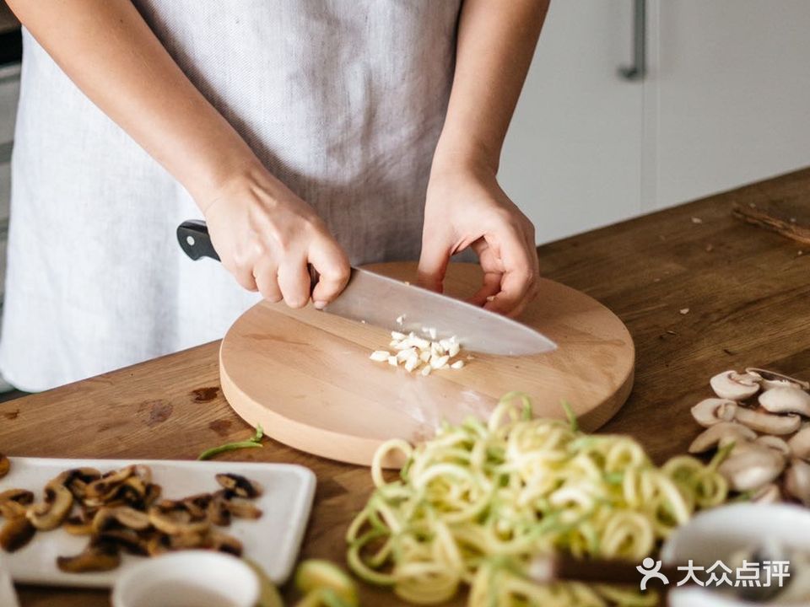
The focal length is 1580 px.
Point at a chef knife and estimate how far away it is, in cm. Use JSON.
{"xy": [407, 308], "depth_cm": 130.3}
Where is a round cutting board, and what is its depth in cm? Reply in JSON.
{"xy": [402, 404], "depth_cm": 122.8}
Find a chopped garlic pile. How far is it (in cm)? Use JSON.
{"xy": [420, 351], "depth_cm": 130.2}
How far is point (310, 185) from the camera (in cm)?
146.2
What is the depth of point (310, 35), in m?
1.41
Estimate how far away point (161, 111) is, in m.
1.33
